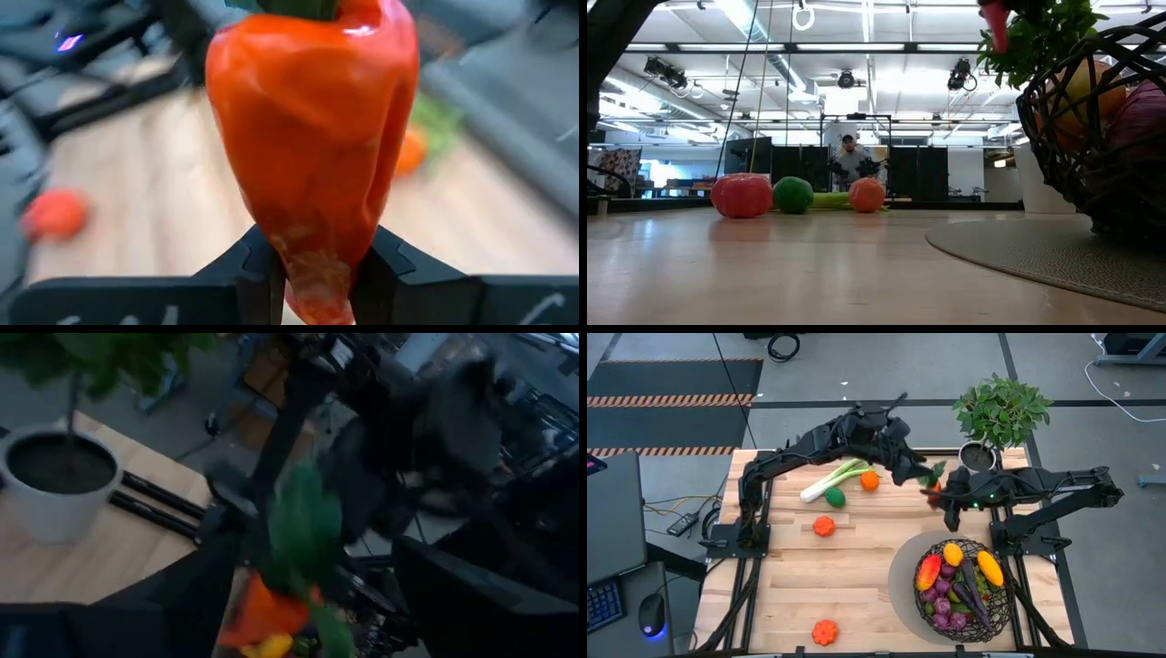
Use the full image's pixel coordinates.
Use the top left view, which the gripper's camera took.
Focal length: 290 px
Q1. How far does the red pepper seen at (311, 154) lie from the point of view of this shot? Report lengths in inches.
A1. 2.1

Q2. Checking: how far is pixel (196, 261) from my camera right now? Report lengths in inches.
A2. 16.6

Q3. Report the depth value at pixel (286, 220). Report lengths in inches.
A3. 2.5

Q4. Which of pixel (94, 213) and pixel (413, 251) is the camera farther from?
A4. pixel (94, 213)

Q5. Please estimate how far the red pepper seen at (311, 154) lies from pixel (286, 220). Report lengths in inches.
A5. 0.7

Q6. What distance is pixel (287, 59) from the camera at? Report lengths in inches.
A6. 1.8

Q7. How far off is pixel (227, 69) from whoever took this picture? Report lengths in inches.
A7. 2.0

